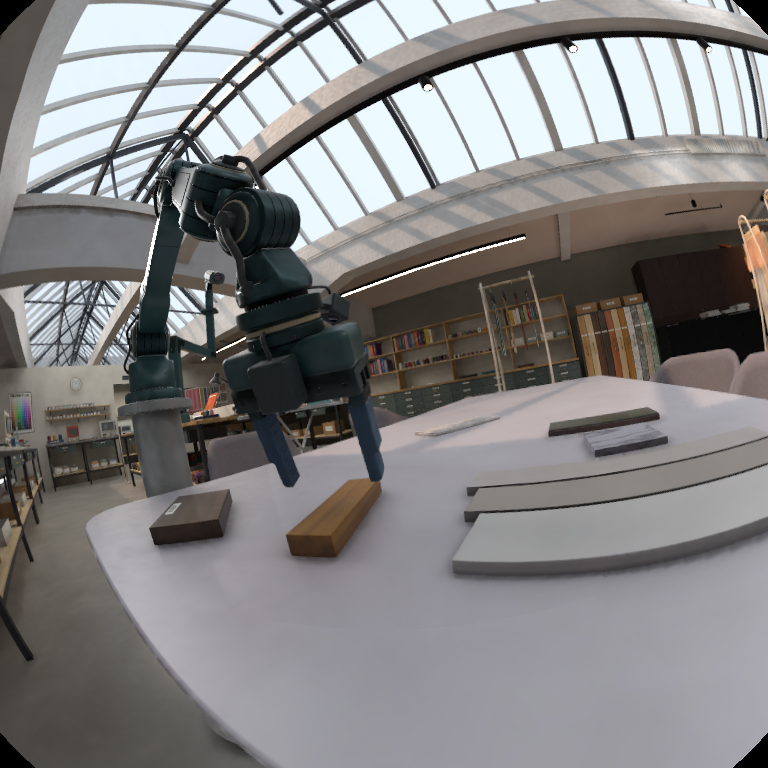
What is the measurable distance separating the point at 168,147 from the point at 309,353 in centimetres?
563.0

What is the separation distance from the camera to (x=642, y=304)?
3.166 meters

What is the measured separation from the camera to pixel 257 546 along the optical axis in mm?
236

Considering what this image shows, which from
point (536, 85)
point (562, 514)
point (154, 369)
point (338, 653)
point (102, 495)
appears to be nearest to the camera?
point (338, 653)

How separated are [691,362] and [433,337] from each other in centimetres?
439.8

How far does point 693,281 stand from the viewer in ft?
9.177

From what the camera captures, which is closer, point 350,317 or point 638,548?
point 638,548

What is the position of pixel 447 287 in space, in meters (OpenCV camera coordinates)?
(1.114, -1.693, 5.235)

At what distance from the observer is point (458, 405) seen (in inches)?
64.38

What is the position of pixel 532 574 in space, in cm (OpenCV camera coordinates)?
(8.3, 10.6, 13.8)

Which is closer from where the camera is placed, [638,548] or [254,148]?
[638,548]

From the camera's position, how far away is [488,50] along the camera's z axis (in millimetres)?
1057

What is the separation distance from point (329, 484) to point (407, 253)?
3785 millimetres

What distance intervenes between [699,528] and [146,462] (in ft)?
2.515

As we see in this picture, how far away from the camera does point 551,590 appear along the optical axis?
0.394 ft

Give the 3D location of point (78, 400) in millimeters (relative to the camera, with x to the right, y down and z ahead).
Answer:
(-6697, 362, 4515)

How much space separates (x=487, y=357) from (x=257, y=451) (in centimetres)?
440.8

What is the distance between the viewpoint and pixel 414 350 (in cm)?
559.5

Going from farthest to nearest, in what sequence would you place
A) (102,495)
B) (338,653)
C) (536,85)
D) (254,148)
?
(102,495) > (536,85) > (254,148) > (338,653)

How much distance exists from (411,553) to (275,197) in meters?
0.277

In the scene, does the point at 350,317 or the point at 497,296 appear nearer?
the point at 497,296

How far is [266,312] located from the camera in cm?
19.8

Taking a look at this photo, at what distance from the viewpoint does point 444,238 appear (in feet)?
11.249
